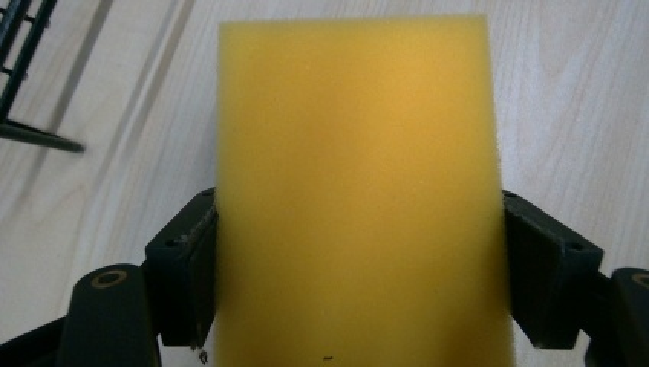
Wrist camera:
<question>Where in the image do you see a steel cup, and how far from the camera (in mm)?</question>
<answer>The camera can't see the steel cup from here.</answer>
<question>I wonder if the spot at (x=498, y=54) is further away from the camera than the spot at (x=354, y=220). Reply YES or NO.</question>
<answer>YES</answer>
